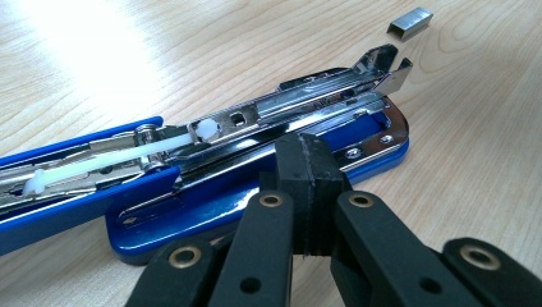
<question>What is the depth value of the spot at pixel column 523, row 105? Measure in millimeters.</question>
<answer>160</answer>
<question>depth from camera for the loose staple strip at column 410, row 21
Measure in millimeters.</question>
<answer>191</answer>
<question>which is nearer, the spot at pixel column 340, row 220 or the spot at pixel column 508, row 45</question>
<answer>spot at pixel column 340, row 220</answer>
<question>Would you say the spot at pixel column 437, row 64 is behind the spot at pixel column 252, row 151, depth-wise, from the camera's view? Reply YES or NO.</question>
<answer>YES.</answer>
